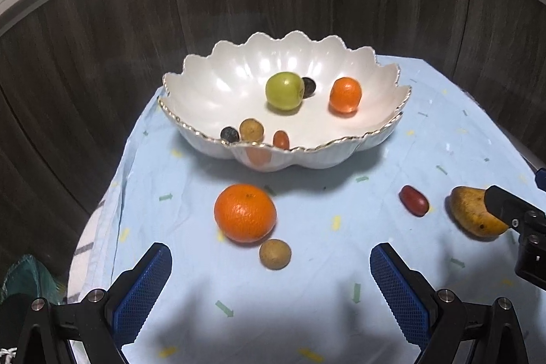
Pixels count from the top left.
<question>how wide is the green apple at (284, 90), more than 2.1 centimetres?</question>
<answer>yes</answer>
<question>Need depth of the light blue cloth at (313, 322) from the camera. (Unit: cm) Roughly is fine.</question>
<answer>14</answer>
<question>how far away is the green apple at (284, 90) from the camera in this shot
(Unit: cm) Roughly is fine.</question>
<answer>27</answer>
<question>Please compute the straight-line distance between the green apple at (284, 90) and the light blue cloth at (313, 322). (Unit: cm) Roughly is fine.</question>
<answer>23</answer>
